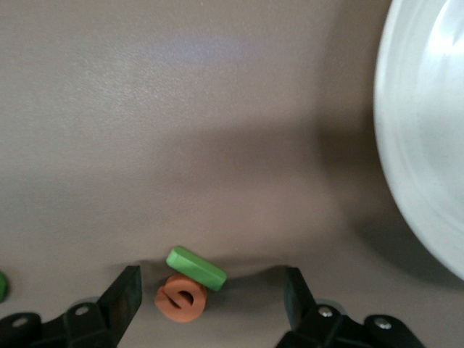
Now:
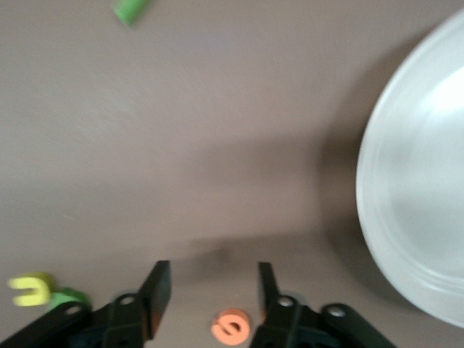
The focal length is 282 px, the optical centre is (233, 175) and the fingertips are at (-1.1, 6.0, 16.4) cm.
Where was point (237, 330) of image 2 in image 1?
[189, 301]
